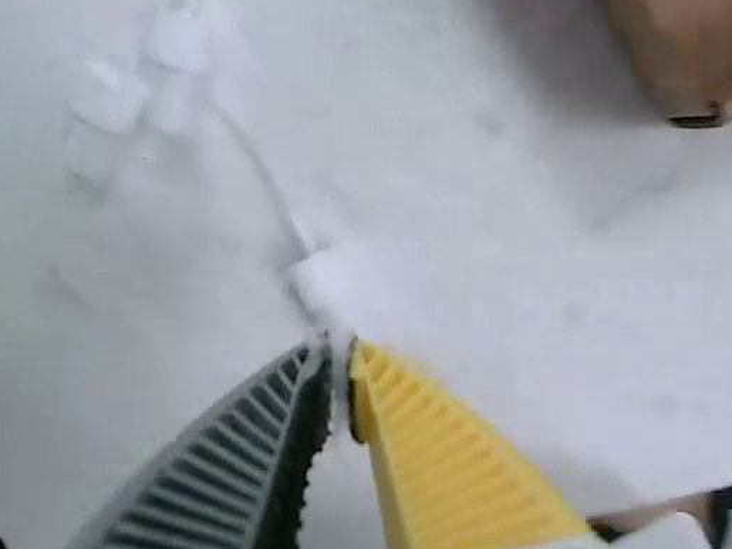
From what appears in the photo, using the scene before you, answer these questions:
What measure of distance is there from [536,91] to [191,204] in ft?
0.43

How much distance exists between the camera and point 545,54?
0.697 feet

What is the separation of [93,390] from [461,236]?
16.3 cm

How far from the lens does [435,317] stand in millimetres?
234

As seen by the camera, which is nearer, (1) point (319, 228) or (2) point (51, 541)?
(1) point (319, 228)

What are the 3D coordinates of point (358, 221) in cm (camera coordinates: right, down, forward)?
(-0.3, -1.9, 23.4)

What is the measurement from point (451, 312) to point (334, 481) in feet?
0.27

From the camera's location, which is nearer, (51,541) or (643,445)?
(643,445)

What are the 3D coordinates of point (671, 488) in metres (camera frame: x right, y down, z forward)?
(0.108, 0.076, 0.228)

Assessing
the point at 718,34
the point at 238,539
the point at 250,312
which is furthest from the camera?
the point at 250,312

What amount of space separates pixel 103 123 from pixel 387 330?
0.13 metres

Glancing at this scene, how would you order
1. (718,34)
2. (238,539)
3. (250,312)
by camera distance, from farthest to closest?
(250,312) → (718,34) → (238,539)

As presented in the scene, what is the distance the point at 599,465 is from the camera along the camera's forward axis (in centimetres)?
23.2

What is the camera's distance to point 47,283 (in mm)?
262

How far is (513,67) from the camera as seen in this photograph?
0.21m

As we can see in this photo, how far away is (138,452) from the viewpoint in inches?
10.61

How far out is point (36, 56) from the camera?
0.24 meters

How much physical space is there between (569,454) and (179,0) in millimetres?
216

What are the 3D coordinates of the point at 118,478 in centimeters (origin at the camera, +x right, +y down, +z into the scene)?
(-10.3, 8.5, 27.4)

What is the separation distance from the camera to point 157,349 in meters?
0.26

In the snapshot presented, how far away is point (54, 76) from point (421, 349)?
172 mm

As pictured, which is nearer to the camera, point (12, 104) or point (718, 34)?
point (718, 34)

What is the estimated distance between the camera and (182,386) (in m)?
0.26
